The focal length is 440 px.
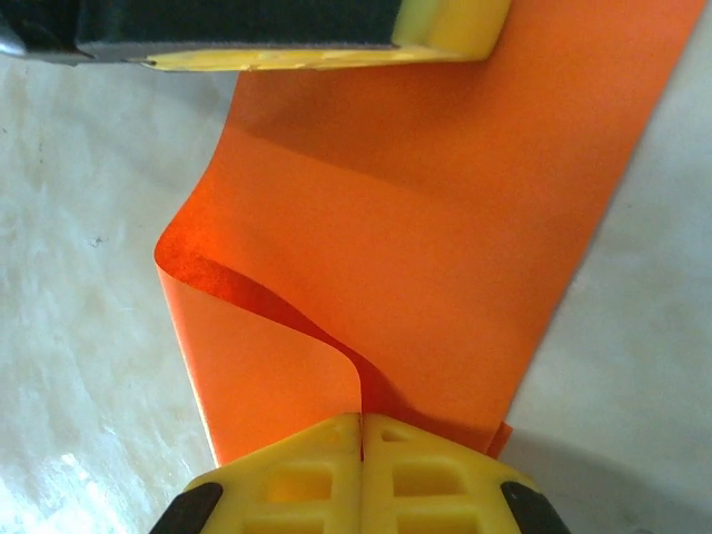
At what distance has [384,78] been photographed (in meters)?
0.095

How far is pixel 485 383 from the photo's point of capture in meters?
0.086

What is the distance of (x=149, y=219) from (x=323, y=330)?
0.254ft

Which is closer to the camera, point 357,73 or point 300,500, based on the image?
point 300,500

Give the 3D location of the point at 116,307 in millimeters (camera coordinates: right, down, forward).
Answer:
(-84, 12, 152)

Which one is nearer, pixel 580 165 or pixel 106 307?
pixel 580 165

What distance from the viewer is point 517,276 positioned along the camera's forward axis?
0.271 ft

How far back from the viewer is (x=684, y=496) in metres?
0.070

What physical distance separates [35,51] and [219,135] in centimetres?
8.0

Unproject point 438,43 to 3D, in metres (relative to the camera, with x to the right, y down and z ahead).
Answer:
(0.012, -0.032, 0.061)

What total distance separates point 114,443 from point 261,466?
11.2 cm

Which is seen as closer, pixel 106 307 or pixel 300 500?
pixel 300 500

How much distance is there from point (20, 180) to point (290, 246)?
0.157 metres

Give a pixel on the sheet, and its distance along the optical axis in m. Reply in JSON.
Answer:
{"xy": [445, 245], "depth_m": 0.089}

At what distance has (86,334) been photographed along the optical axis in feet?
0.530

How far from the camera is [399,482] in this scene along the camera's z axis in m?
0.072

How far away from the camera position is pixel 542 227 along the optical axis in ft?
0.264

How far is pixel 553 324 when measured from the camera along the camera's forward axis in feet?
0.264
